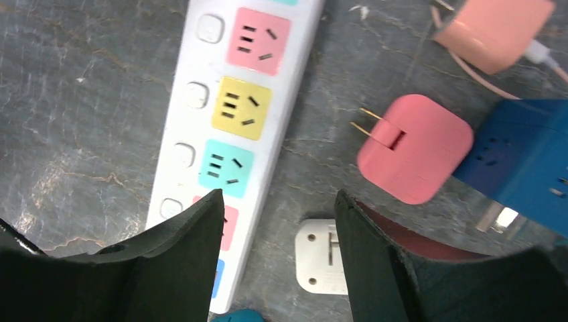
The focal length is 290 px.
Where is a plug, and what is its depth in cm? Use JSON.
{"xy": [414, 149], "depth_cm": 18.9}
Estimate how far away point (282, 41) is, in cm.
17.3
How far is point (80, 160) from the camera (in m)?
0.24
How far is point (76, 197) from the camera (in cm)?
25.2
